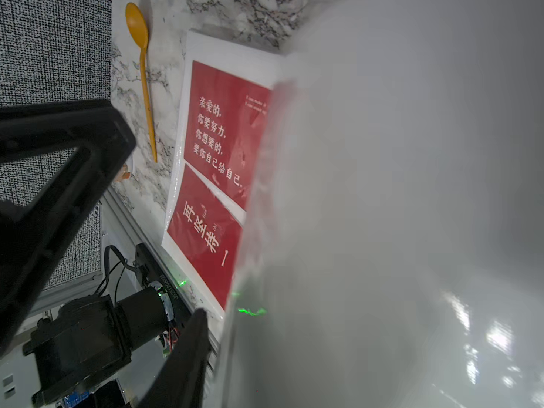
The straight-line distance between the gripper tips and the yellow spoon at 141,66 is 314 mm.
